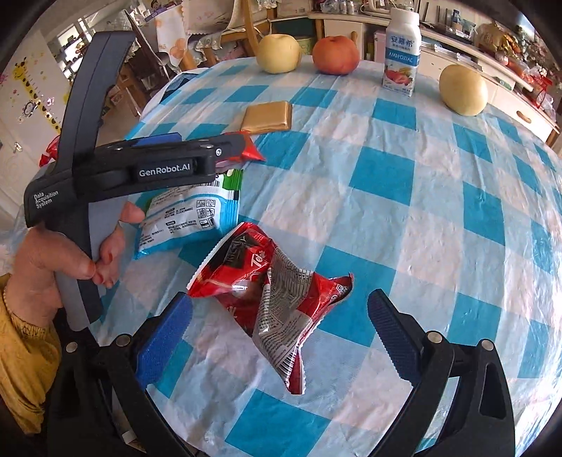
Next: depth of pixel (180, 109) minus depth of pixel (296, 403). Roughly is fine.
Answer: 21 cm
Quick sanity check: pixel (152, 386) more than 7 cm out from the camera? (yes/no)
Answer: yes
What's the camera depth reading for pixel (115, 137)? Roughly is fine.
Answer: 150 cm
How far away from the viewer does pixel (313, 372) sit? Roughly is fine.
Answer: 12 cm
Which of pixel (248, 381) and pixel (307, 57) is the camera farther from?
Answer: pixel (307, 57)
Based on this photo, what's the distance between pixel (313, 372) and pixel (248, 381)? Roughly is fine.
Answer: 4 cm
